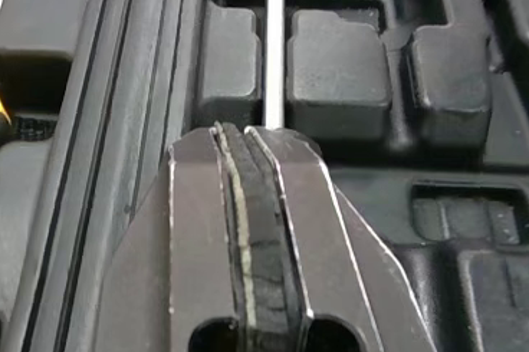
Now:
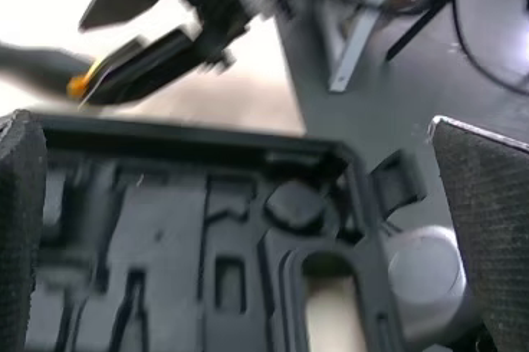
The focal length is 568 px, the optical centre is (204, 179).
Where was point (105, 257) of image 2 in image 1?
out of view
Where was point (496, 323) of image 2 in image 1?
on the gripper
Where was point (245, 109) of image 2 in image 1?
out of view
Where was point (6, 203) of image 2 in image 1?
on the gripper
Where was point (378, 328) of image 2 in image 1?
out of view
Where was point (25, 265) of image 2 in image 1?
on the gripper
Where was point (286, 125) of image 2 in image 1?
out of view
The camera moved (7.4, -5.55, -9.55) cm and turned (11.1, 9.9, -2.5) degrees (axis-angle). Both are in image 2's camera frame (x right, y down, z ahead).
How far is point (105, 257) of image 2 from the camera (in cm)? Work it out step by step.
In image 1: out of view, so can't triangulate
Depth by eye ≈ 25.1 cm
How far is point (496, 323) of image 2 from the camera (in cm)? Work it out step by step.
In image 1: it moves with the camera, so can't triangulate
Depth by eye ≈ 8.2 cm
